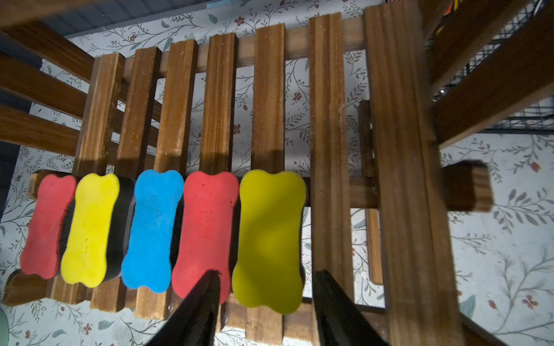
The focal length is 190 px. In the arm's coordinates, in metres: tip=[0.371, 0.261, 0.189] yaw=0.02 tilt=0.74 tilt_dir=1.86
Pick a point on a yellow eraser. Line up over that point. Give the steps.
Yellow eraser: at (83, 261)
Going straight down, the gripper lands at: (274, 274)
Gap right in the picture ≈ -0.134 m
Gap up in the picture ≈ 0.000 m
Picture right, in the arm's axes = (cos(yaw), sin(yaw)) = (cos(0.02), sin(0.02)) = (1.000, 0.020)
Picture up, in the arm's axes = (-sin(yaw), cos(yaw)) = (-0.020, 1.000)
Move = gap right × picture right + gap up × picture up = -0.134 × (1.000, 0.020) + 0.000 × (-0.020, 1.000) = (-0.134, -0.003) m
Goal = tip + move = (0.371, 0.261) + (-0.134, -0.003) = (0.237, 0.258) m
Length of the move = √((-0.134)² + (-0.003)²) = 0.134 m
Already lined up (within 0.02 m)? 0.134 ≥ 0.02, so no
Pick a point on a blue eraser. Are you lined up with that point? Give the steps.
Blue eraser: at (158, 188)
Going straight down, the gripper lands at: (274, 274)
Gap right in the picture ≈ -0.080 m
Gap up in the picture ≈ 0.046 m
Picture right, in the arm's axes = (cos(yaw), sin(yaw)) = (cos(0.02), sin(0.02)) = (1.000, 0.020)
Picture up, in the arm's axes = (-sin(yaw), cos(yaw)) = (-0.020, 1.000)
Move = gap right × picture right + gap up × picture up = -0.080 × (1.000, 0.020) + 0.046 × (-0.020, 1.000) = (-0.081, 0.044) m
Goal = tip + move = (0.371, 0.261) + (-0.081, 0.044) = (0.290, 0.305) m
Length of the move = √((-0.081)² + 0.044²) = 0.092 m
Lined up (within 0.02 m)? 0.092 ≥ 0.02, so no
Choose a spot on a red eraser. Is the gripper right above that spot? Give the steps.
Red eraser: at (210, 195)
Going straight down, the gripper lands at: (274, 274)
Gap right in the picture ≈ -0.041 m
Gap up in the picture ≈ 0.041 m
Picture right, in the arm's axes = (cos(yaw), sin(yaw)) = (cos(0.02), sin(0.02)) = (1.000, 0.020)
Picture up, in the arm's axes = (-sin(yaw), cos(yaw)) = (-0.020, 1.000)
Move = gap right × picture right + gap up × picture up = -0.041 × (1.000, 0.020) + 0.041 × (-0.020, 1.000) = (-0.042, 0.040) m
Goal = tip + move = (0.371, 0.261) + (-0.042, 0.040) = (0.329, 0.301) m
Length of the move = √((-0.042)² + 0.040²) = 0.058 m
Lined up (within 0.02 m)? 0.058 ≥ 0.02, so no
